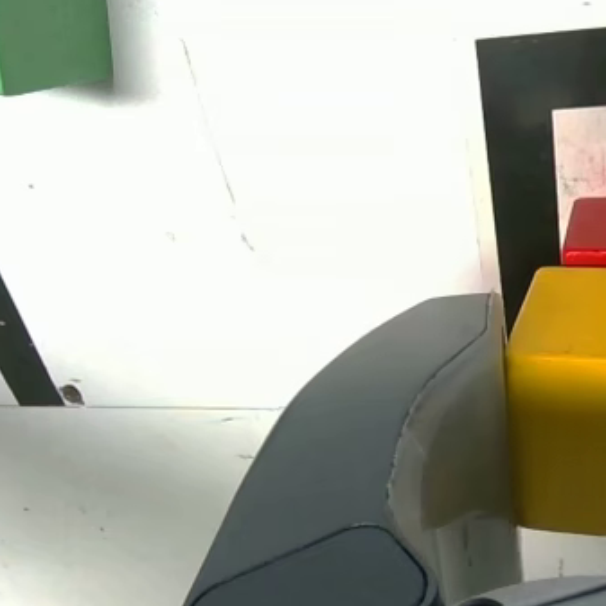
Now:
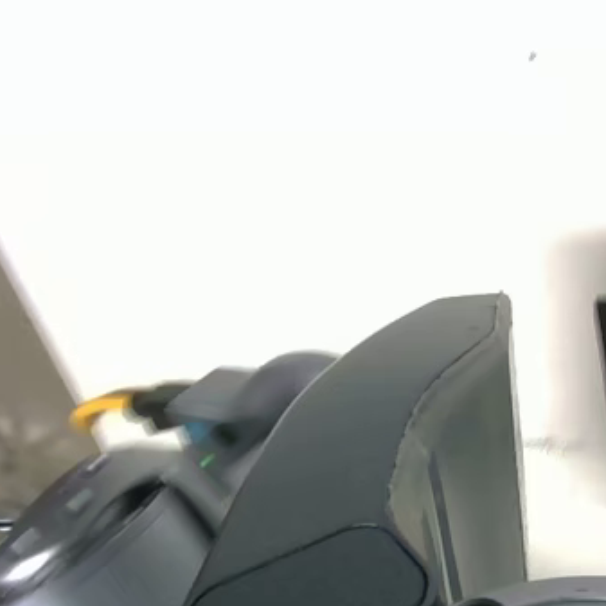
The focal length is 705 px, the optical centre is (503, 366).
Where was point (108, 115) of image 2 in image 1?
out of view
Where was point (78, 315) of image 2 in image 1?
out of view
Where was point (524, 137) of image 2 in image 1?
out of view
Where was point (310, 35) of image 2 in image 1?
out of view
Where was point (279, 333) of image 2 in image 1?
out of view
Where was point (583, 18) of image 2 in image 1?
out of view
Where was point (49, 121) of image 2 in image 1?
out of view
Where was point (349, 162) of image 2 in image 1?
out of view
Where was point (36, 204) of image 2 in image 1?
out of view
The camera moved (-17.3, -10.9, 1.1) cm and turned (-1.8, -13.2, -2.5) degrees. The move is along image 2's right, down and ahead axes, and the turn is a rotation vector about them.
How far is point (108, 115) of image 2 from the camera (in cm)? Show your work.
Match in image 1: out of view, so can't triangulate
Depth by eye ≈ 24.7 cm
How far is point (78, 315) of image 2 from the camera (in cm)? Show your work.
Match in image 1: out of view, so can't triangulate
Depth by eye ≈ 31.4 cm
